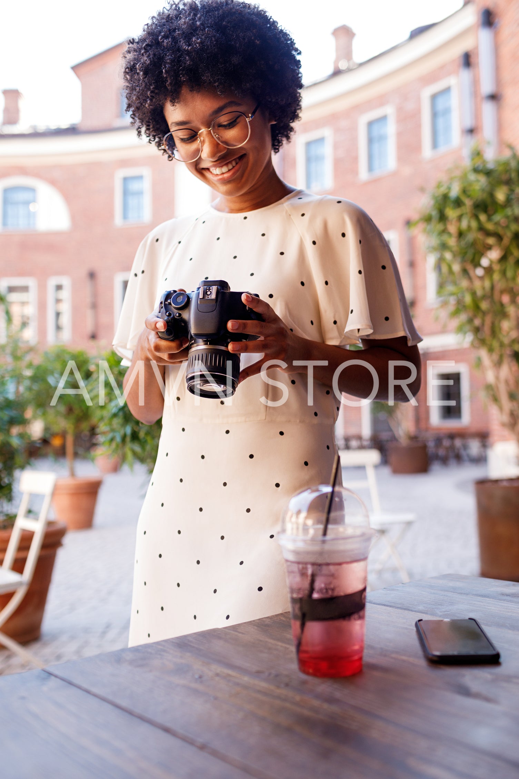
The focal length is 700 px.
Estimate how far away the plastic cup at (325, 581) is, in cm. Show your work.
Opposite edges: (330, 486), (314, 676)
True size across the view ≈ 18.0 cm
Size in the image = √((330 − 314)² + (676 − 486)²) = 191 px
Distance from the camera = focal length × true size ÷ size in the image = 700 × 18.0 ÷ 191 = 66.0 cm
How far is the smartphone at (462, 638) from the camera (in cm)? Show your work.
Opposite edges: (416, 622), (498, 661)
True size across the view ≈ 9.4 cm
Size in the image = √((498 − 416)² + (661 − 622)²) = 91 px
Distance from the camera = focal length × true size ÷ size in the image = 700 × 9.4 ÷ 91 = 72.3 cm
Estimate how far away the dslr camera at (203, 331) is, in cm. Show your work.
Opposite edges: (208, 280), (208, 398)
True size across the view ≈ 17.3 cm
Size in the image = 398 − 280 = 118 px
Distance from the camera = focal length × true size ÷ size in the image = 700 × 17.3 ÷ 118 = 102.6 cm
